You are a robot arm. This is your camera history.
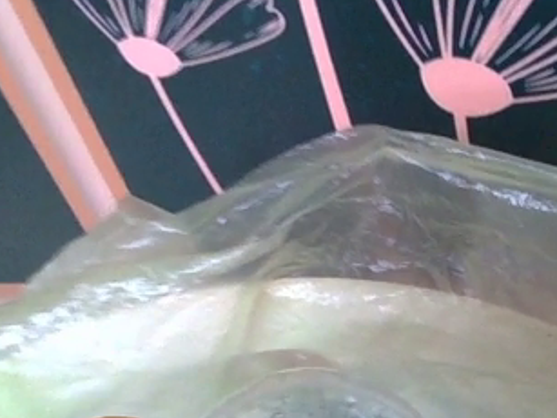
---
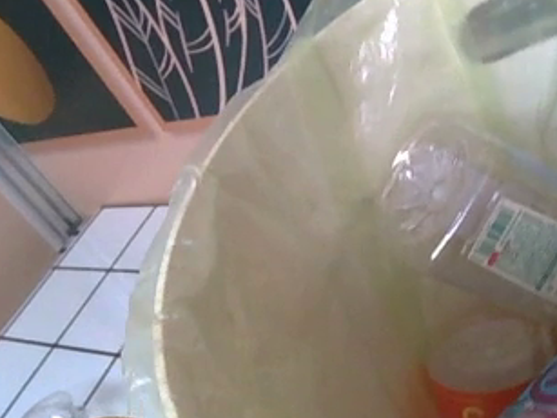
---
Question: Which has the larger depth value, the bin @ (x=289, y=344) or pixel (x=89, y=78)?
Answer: Pixel (x=89, y=78) sits farther back.

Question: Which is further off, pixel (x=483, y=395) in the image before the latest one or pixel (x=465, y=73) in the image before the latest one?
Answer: The more distant is pixel (x=465, y=73) in the image before the latest one.

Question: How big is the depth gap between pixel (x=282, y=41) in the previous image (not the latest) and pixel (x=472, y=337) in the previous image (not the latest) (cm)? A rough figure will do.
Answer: Around 15 cm, I think.

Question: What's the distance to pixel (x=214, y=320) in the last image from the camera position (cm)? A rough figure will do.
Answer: About 21 cm from the camera.

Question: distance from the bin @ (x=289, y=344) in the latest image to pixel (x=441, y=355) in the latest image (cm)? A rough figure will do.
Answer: My estimate is 10 cm.

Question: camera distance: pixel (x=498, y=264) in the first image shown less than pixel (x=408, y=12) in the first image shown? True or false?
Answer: True.

